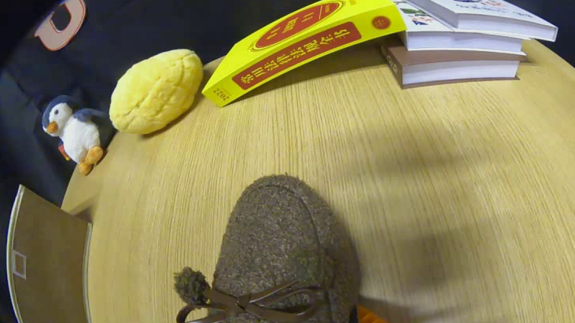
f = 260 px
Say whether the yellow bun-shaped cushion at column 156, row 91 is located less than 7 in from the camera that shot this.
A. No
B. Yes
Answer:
A
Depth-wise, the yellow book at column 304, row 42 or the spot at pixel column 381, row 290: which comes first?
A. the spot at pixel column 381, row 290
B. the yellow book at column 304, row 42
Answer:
A
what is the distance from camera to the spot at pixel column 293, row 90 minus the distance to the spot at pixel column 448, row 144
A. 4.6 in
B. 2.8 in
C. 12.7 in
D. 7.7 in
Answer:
A
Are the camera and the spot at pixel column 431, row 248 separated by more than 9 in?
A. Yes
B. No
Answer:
B
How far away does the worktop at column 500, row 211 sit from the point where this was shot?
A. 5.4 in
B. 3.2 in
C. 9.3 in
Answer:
A
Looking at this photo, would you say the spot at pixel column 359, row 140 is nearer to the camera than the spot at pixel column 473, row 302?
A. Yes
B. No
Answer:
B
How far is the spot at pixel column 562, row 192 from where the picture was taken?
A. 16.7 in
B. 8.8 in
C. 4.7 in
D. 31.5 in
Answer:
C
